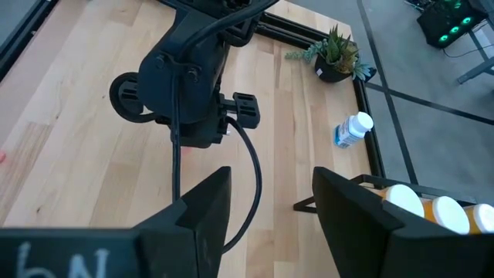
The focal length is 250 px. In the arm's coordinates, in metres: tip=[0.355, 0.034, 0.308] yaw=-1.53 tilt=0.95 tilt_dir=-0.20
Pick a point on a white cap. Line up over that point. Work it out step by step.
White cap: at (402, 196)
Spot straight below the gripper: (187, 257)
Offset right in the picture ≈ 0.204 m
Offset up in the picture ≈ 0.048 m
Picture right, in the arm's axes = (cos(yaw), sin(yaw)) = (cos(-1.53), sin(-1.53)) = (0.041, -0.999)
Picture up, in the arm's axes = (-sin(yaw), cos(yaw)) = (0.999, 0.041)
Move = offset right × picture right + offset up × picture up = 0.204 × (0.041, -0.999) + 0.048 × (0.999, 0.041) = (0.056, -0.202) m
Goal = tip + move = (0.355, 0.034) + (0.056, -0.202) = (0.411, -0.168) m
Length of the move = √(0.056² + (-0.202)²) = 0.210 m
Lined up already (within 0.02 m)? 0.210 ≥ 0.02, so no
